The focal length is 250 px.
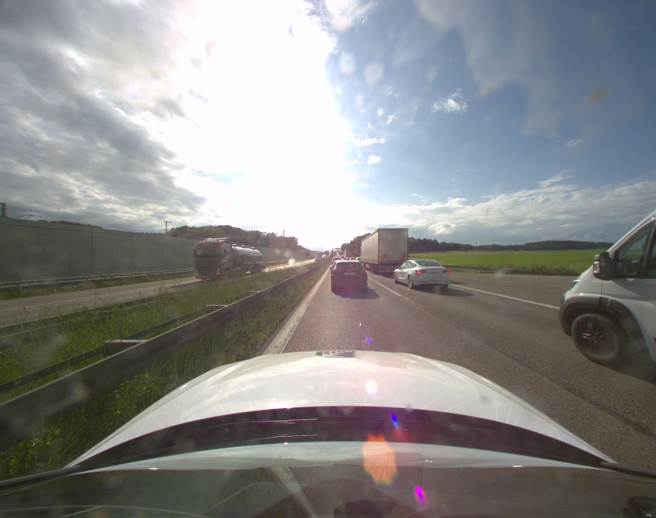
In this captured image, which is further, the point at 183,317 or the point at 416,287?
the point at 416,287

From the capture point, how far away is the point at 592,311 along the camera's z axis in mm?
3523

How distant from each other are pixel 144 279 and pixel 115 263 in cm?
709

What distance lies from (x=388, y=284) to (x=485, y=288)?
4689 mm

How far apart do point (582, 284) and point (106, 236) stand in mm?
36583

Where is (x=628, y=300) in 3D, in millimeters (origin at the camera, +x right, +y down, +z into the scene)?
(3739, 536, 3103)

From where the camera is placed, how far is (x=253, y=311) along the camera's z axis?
16.7ft

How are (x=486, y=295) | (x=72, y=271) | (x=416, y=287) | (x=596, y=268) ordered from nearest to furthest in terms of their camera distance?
(x=596, y=268), (x=486, y=295), (x=416, y=287), (x=72, y=271)

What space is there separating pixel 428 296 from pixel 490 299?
6.69 ft

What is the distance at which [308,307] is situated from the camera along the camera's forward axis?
7.62m

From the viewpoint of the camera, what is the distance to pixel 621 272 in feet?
10.5

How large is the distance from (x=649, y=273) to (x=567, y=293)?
115cm

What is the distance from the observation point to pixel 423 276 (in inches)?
451

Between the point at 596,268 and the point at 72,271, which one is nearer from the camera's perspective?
the point at 596,268

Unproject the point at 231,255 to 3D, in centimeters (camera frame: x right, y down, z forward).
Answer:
(-958, -16, 2334)

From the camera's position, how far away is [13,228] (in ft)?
62.2

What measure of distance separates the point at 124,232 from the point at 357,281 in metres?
31.4

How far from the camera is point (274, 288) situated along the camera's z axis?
7.79 metres

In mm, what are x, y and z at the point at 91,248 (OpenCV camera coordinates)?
(-24535, -929, 25014)

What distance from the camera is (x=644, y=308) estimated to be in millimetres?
2919

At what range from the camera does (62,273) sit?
22294 mm

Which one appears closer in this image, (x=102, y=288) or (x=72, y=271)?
(x=102, y=288)

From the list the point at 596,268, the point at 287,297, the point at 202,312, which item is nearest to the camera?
the point at 596,268
